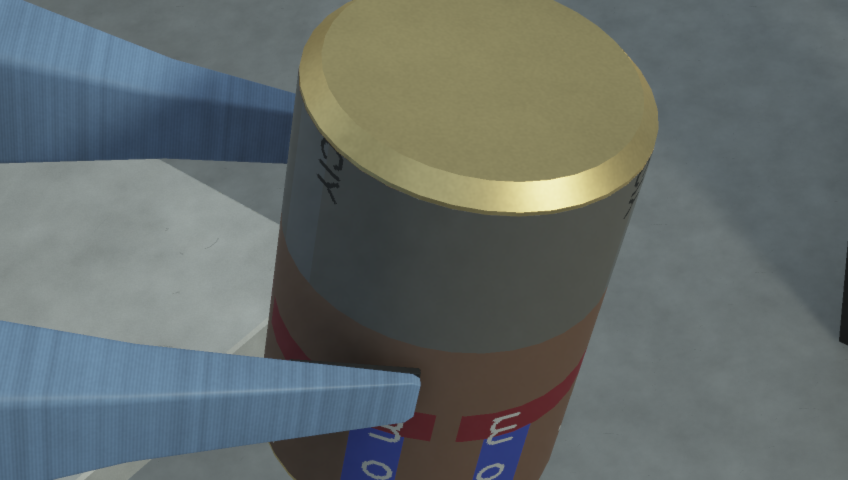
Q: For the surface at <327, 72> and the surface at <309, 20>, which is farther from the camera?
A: The surface at <309, 20>.
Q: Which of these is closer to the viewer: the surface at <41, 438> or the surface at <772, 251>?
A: The surface at <41, 438>.
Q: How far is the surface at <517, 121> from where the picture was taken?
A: 296 millimeters.
